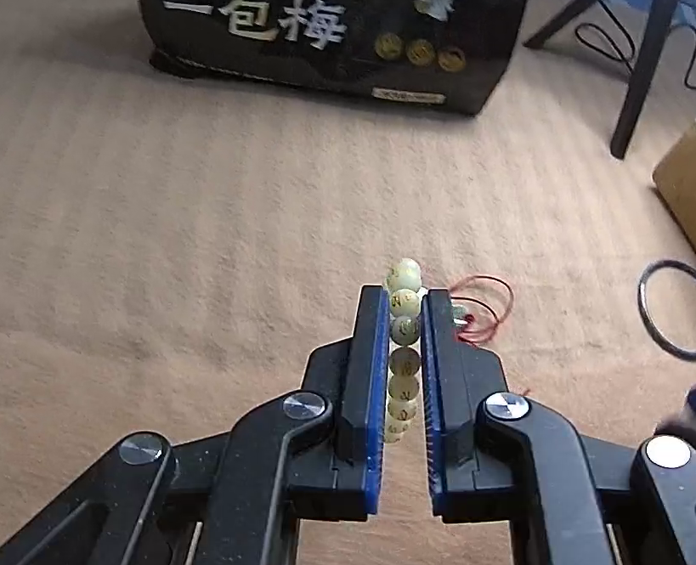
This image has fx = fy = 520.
Distance of the black bag at pixel [338, 8] from the lens, in centimetres? 27.5
What is the depth value of the point at [543, 363], in centimetres? 25.1
Q: distance between the tan blanket at pixel [58, 229] and the black bag at pixel [338, 8], in centimetres? 20.1
